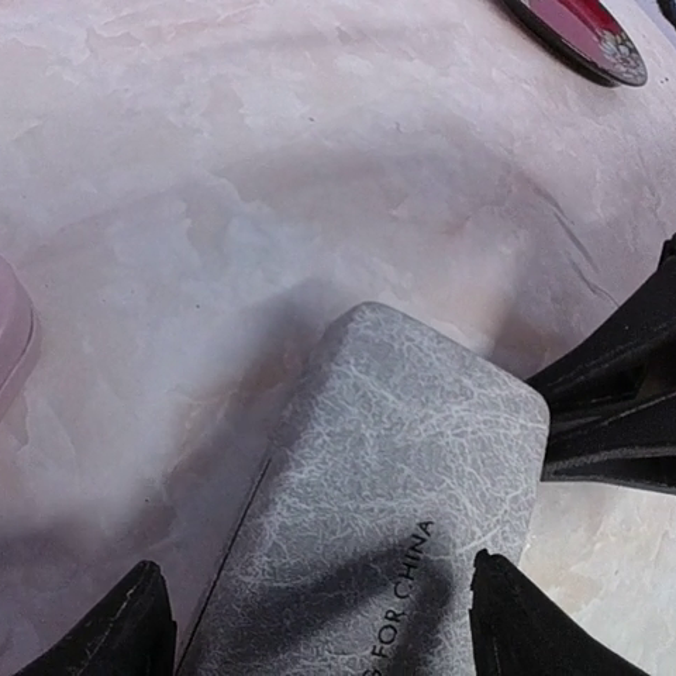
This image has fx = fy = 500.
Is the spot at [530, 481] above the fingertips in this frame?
yes
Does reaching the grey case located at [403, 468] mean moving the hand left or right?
right
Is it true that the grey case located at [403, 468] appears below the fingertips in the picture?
no
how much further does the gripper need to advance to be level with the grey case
1.9 cm
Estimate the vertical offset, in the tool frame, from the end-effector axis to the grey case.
up 1.6 cm
